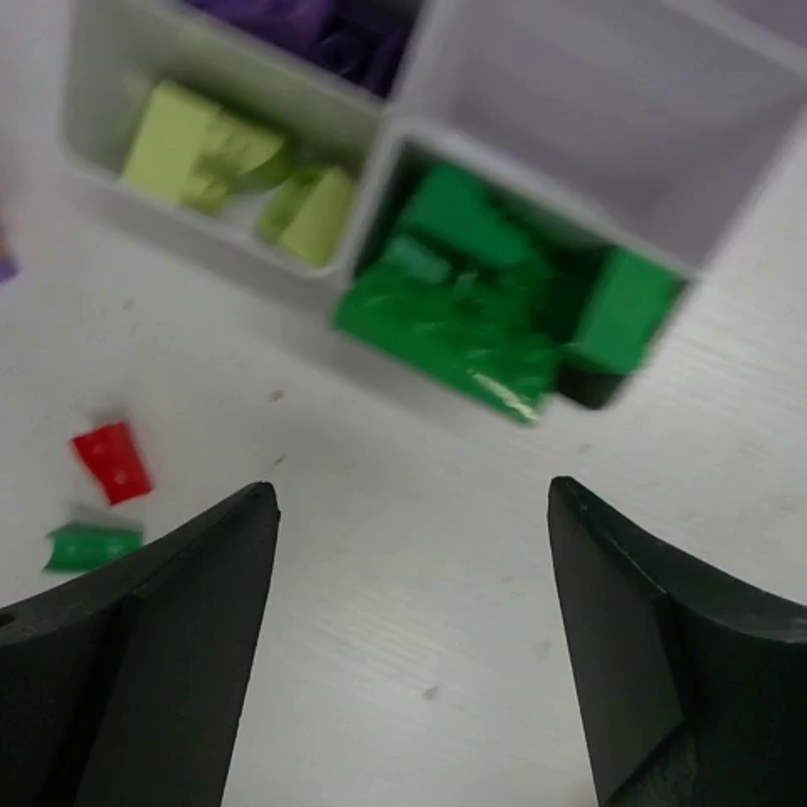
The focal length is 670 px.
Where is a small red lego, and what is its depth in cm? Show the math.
Location: (105, 449)
Opposite edges: (98, 430), (126, 500)
Size in the image = √((126 − 98)² + (500 − 430)²) = 75 px
Actual size ≈ 3.1 cm
Distance = focal length × actual size / size in the image = 670 × 3.1 / 75 = 27.7 cm
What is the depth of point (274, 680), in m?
0.285
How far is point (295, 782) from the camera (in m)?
0.290
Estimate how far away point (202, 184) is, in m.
0.207
